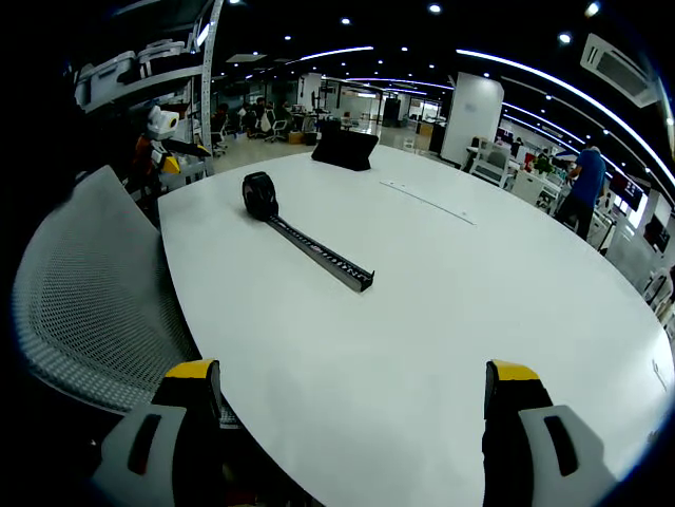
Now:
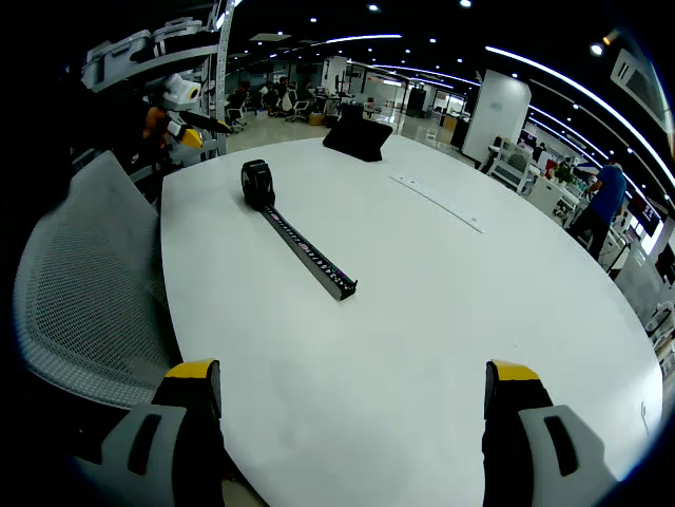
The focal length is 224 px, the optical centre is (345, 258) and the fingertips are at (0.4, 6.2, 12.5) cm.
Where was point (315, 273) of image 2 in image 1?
[331, 270]
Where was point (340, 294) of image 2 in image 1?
[359, 286]
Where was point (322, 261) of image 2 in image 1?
[336, 259]
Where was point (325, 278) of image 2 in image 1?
[342, 273]
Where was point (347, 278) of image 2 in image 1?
[363, 271]
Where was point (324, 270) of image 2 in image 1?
[340, 267]
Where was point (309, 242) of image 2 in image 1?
[320, 244]
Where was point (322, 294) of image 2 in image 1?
[341, 288]
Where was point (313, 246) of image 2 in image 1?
[325, 247]
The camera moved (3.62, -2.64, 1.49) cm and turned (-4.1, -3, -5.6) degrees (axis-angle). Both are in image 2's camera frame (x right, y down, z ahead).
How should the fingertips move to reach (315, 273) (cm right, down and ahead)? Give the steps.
Same point in image 1: (331, 270)
Lens distortion: small
With the camera's turn undone = (331, 270) rotated by (4.1, 3, 5.6) degrees = (342, 253)
Shift in x = 342 - 315 = 27 px
Pixels from centre = 342 - 345 = -3 px
Depth = (focal length · move right - pixels from centre · move ahead) / shift = (224 · 3.62 - (-3) · 1.49) / 27 = (810.88 - (-4.47)) / 27 = 815.35 / 27 = 30.2 cm
Right of the camera = (x - centre x) · depth / focal length = (315 - 345) · 30.2 / 224 = -4.0 cm
Down from the camera = (y - centre y) · depth / focal length = (273 - 258) · 30.2 / 224 = 2.0 cm
From the fingertips = (right, down, depth) - fingertips = (-4.0, 2.0, 30.2) - (0.4, 6.2, 12.5) = (-4.4, -4.2, 17.7) cm
Would the fingertips close on that exact spot? no
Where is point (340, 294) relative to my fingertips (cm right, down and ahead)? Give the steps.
Same point in image 1: (359, 286)
Lens distortion: small
With the camera's turn undone = (359, 286) rotated by (4.1, 3, 5.6) degrees = (369, 272)
Shift in x = 369 - 340 = 29 px
Pixels from centre = 369 - 345 = 24 px
Depth = (focal length · move right - pixels from centre · move ahead) / shift = (224 · 3.62 - 24 · 1.49) / 29 = (810.88 - 35.76) / 29 = 775.12 / 29 = 26.7 cm
Right of the camera = (x - centre x) · depth / focal length = (340 - 345) · 26.7 / 224 = -0.6 cm
Down from the camera = (y - centre y) · depth / focal length = (294 - 258) · 26.7 / 224 = 4.3 cm
From the fingertips = (right, down, depth) - fingertips = (-0.6, 4.3, 26.7) - (0.4, 6.2, 12.5) = (-1.0, -1.9, 14.2) cm
Would the fingertips close on that exact spot? no
